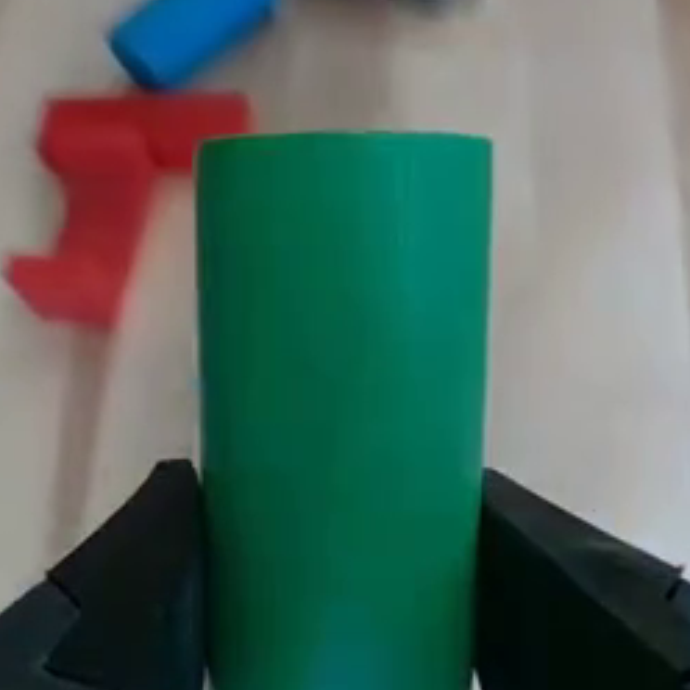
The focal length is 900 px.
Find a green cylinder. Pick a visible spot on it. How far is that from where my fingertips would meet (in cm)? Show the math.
Where the fingertips would meet: at (344, 499), depth ≈ 10.9 cm
Green cylinder: at (343, 215), depth ≈ 7.8 cm
Forward = object depth − fingertip depth = 7.8 − 10.9 = -3.1 cm
Right of the fingertips ≈ -0.3 cm
Down from the fingertips ≈ -3.0 cm
Total distance = √(forward² + right² + down²) = √((-3.1)² + (-0.3)² + (-3.0)²) = 4.3 cm
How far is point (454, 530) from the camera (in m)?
0.086
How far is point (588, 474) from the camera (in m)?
0.251
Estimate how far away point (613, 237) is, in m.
0.280
